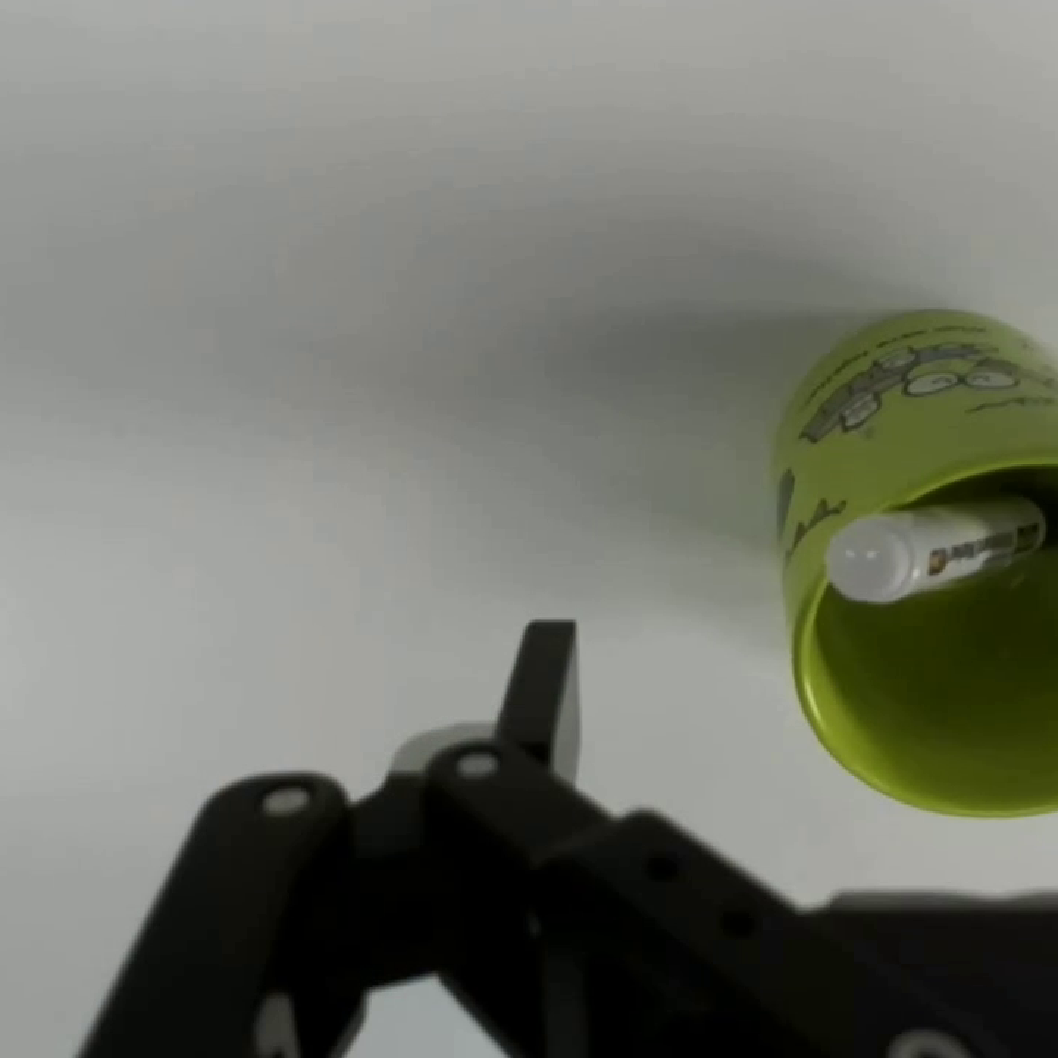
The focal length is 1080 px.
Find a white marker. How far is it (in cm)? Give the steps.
Position in the image: (945, 547)
Edge pixels: (927, 509), (944, 587)
Size in pixels = √((944 - 927)² + (587 - 509)²) = 80 px
True size ≈ 1.4 cm
Distance = focal length · true size / size in pixels = 1080 · 1.4 / 80 = 18.9 cm
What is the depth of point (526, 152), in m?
0.260
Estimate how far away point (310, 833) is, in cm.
10.3
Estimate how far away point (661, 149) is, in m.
0.258
